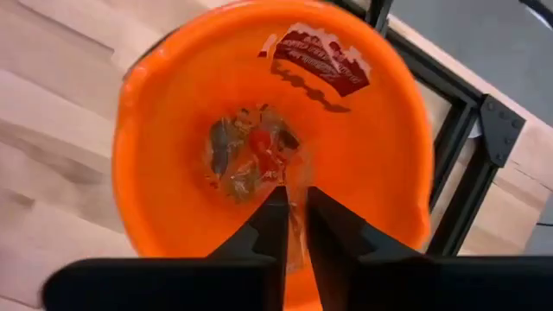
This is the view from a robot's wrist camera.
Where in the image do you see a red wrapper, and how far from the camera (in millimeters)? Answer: (263, 142), 254 mm
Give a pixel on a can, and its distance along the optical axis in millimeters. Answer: no can visible
